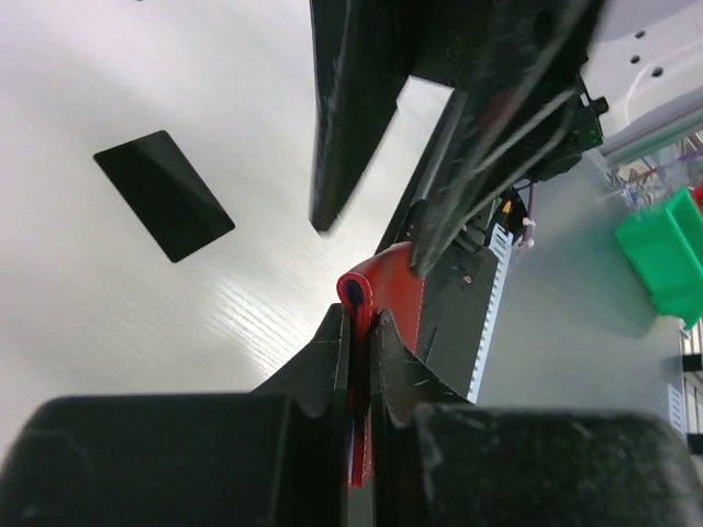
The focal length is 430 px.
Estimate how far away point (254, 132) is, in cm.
34.3
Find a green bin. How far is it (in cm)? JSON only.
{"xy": [660, 238], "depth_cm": 59.6}
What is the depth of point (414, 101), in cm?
47.7
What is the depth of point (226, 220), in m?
0.306
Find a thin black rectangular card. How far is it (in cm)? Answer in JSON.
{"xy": [149, 170], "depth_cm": 28.6}
